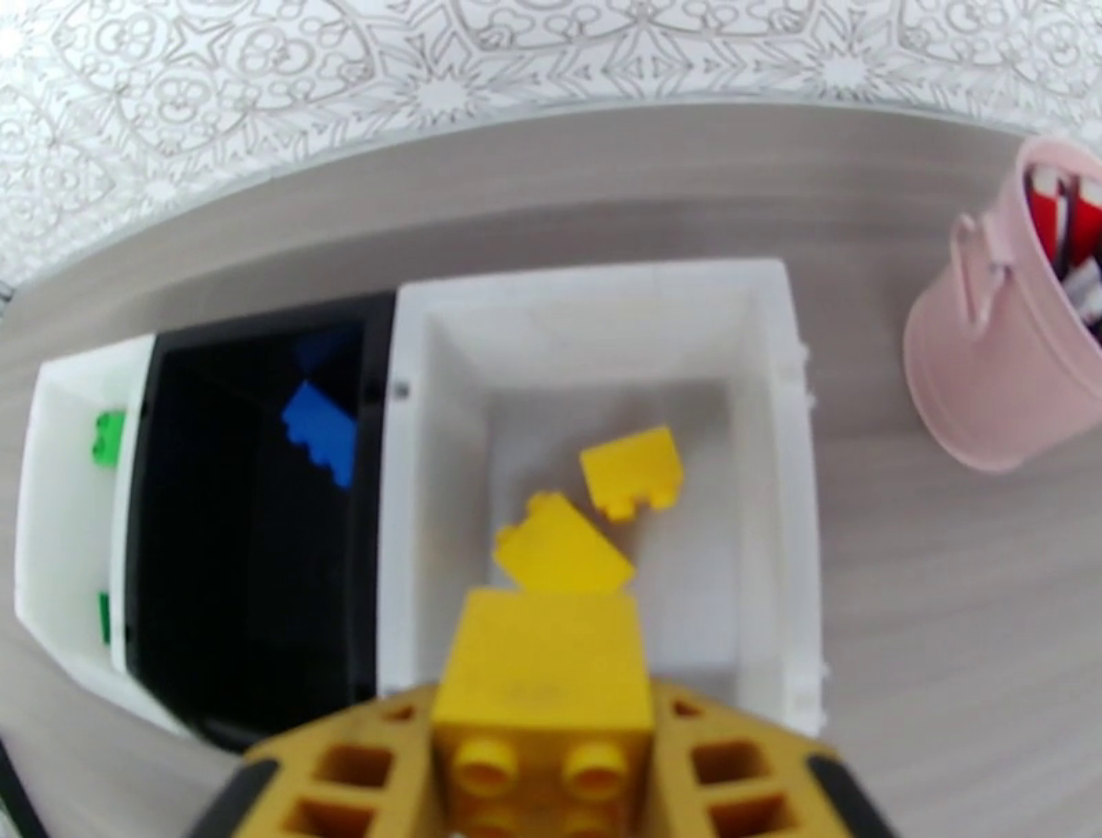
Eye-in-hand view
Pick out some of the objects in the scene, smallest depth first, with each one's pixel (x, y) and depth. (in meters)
1. pink metal bucket: [1002, 370], 0.143 m
2. blue toy brick: [312, 421], 0.221 m
3. white plastic bin: [499, 383], 0.229 m
4. black plastic bin: [251, 589], 0.241 m
5. green toy brick: [106, 447], 0.252 m

